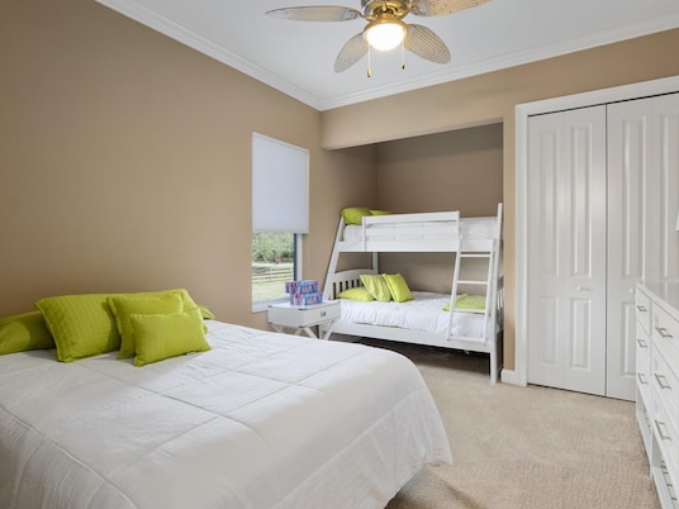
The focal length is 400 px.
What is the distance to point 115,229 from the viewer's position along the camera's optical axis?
2.72 m

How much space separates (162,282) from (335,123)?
2553 millimetres

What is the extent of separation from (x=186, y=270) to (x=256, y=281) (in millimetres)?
827

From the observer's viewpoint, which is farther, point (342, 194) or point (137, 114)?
point (342, 194)

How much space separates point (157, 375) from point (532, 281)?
2.94 metres

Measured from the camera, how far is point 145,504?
965 millimetres

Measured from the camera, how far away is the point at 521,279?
11.1 feet

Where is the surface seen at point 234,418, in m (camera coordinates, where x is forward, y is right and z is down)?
(1.31, -0.34, 0.54)

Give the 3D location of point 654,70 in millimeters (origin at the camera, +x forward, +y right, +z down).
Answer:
(2863, 2305, -1350)

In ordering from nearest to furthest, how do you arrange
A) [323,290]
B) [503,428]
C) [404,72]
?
1. [503,428]
2. [404,72]
3. [323,290]

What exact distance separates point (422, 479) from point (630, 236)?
240 cm

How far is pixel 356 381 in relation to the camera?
1673 mm

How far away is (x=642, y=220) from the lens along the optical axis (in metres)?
2.95

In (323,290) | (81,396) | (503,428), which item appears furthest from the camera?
(323,290)

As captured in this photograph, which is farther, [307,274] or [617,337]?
[307,274]

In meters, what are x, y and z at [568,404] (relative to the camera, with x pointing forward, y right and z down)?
(2.98, 1.73, 1.14)

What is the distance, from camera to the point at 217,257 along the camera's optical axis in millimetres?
3386

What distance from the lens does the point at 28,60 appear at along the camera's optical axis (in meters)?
2.30

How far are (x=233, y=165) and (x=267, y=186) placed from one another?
0.45 m

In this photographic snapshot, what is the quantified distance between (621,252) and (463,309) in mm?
1311

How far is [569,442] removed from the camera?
2.41 meters

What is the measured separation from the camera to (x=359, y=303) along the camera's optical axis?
4.28m
